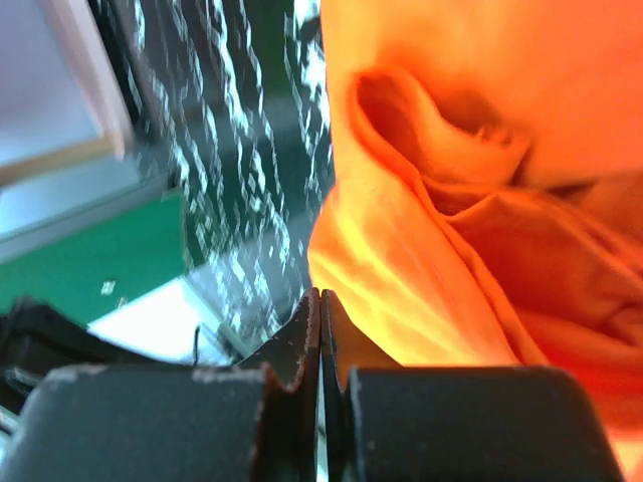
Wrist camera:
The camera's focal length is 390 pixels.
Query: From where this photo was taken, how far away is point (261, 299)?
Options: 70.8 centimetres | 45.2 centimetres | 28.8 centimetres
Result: 45.2 centimetres
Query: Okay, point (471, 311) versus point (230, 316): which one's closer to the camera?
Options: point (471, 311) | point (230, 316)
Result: point (471, 311)
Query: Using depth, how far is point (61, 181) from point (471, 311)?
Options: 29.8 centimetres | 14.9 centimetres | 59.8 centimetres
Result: 59.8 centimetres
